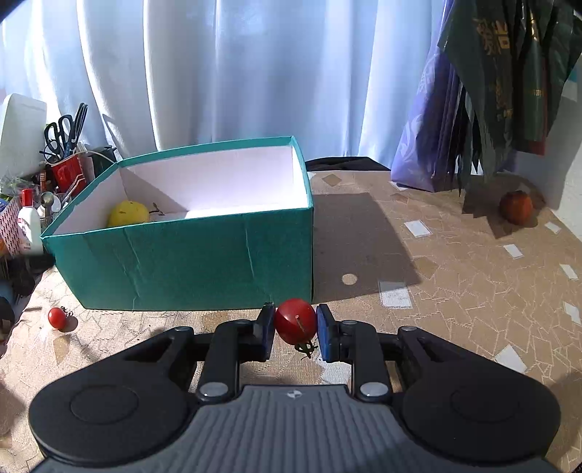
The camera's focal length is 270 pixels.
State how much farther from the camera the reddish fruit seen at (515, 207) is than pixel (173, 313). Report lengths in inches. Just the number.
3.9
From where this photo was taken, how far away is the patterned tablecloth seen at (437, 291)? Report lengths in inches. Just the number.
10.8
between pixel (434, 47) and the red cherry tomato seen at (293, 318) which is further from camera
pixel (434, 47)
